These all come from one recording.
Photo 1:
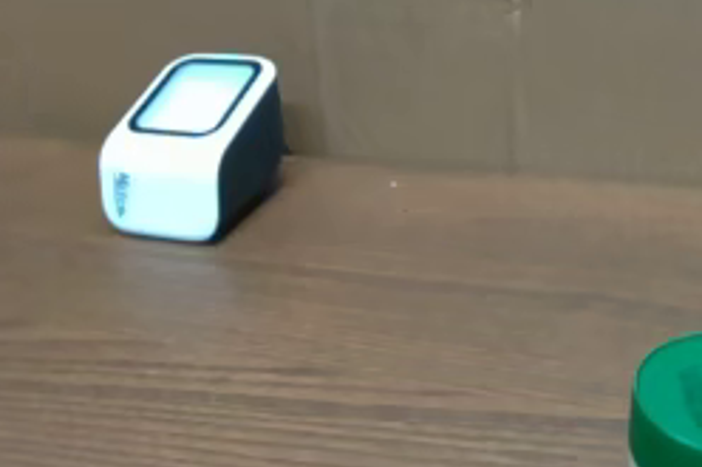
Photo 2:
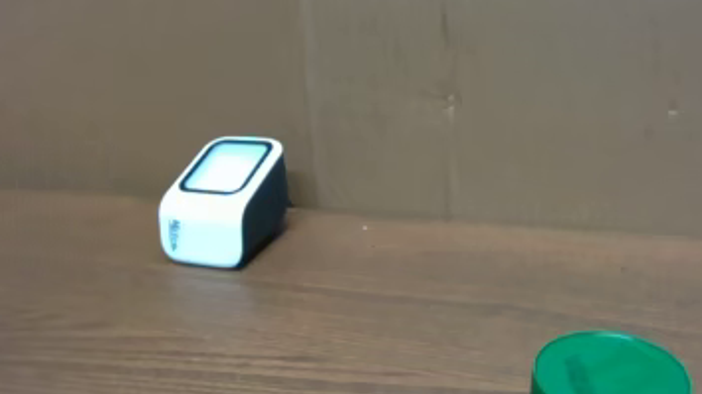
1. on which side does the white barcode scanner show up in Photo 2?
Left
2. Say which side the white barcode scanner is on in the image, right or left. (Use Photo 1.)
Left
